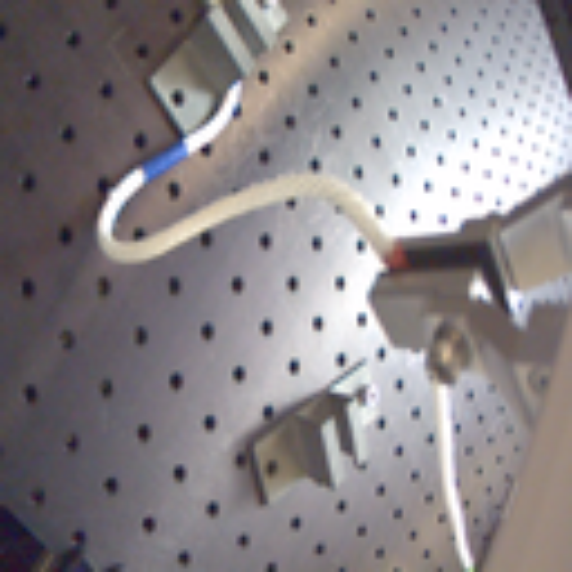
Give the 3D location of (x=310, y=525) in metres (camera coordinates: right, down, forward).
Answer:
(0.012, 0.107, 0.270)

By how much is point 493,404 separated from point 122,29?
1.194 ft

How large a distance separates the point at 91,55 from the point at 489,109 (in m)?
0.34

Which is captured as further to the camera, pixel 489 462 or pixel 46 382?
pixel 489 462

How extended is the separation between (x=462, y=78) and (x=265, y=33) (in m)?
0.22

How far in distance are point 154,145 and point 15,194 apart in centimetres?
6.9

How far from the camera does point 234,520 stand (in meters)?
0.24

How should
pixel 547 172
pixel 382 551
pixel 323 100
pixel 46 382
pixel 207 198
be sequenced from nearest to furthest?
pixel 46 382
pixel 207 198
pixel 323 100
pixel 382 551
pixel 547 172

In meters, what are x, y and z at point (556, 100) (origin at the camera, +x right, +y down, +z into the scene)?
(0.320, -0.171, 0.488)

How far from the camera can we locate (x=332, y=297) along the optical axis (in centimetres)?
28.0

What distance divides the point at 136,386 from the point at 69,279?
0.05 meters

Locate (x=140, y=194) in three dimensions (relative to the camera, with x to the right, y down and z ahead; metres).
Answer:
(-0.070, -0.034, 0.213)

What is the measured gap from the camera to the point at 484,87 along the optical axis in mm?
387

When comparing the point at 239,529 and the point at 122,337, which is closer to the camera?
the point at 122,337

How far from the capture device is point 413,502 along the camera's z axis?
32.5 cm

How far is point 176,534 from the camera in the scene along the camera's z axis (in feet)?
0.72

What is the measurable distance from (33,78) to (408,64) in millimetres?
252

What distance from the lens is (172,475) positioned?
0.22 meters

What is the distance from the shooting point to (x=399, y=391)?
0.32m

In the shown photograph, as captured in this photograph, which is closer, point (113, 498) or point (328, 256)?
point (113, 498)

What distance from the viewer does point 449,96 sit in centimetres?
35.3

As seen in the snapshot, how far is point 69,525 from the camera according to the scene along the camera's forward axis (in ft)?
0.62

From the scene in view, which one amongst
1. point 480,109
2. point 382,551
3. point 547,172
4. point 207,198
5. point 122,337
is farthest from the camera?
point 547,172
